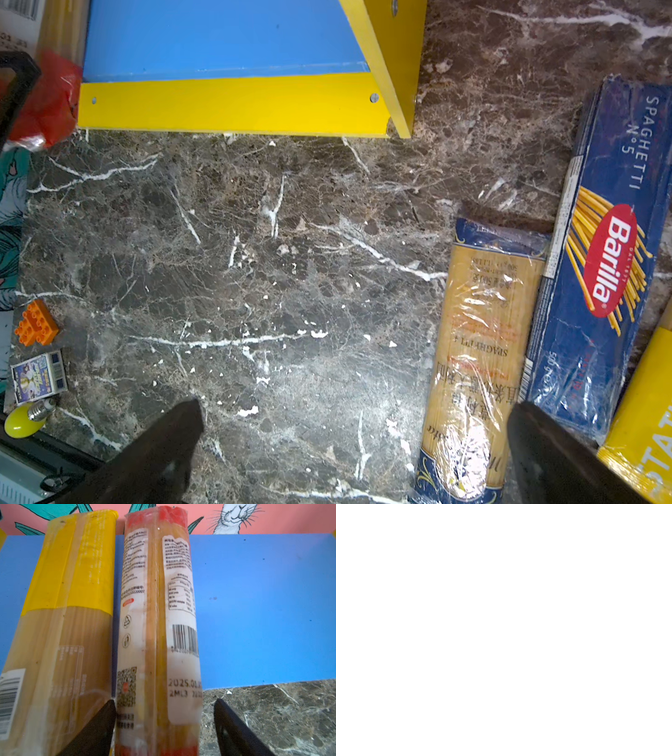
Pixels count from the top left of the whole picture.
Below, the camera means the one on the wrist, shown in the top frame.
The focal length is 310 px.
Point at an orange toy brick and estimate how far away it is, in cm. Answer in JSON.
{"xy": [38, 322], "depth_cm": 48.2}
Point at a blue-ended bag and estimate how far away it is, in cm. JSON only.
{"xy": [479, 338], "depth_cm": 27.8}
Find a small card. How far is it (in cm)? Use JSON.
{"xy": [40, 375], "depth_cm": 47.3}
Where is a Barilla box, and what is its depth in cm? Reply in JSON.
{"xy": [604, 262], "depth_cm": 24.0}
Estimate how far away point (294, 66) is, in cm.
21.4
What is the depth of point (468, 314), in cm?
28.3
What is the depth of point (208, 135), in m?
0.409
